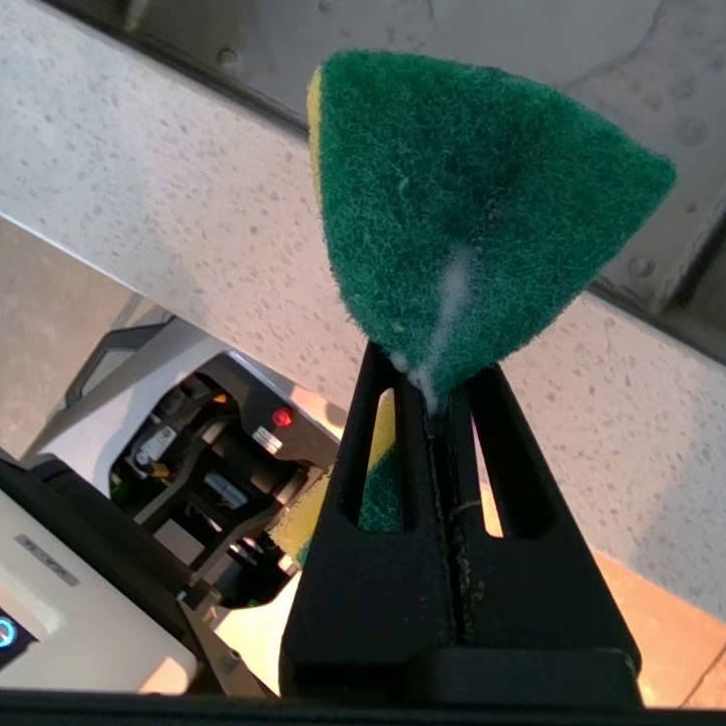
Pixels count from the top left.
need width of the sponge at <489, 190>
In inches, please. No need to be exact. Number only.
2
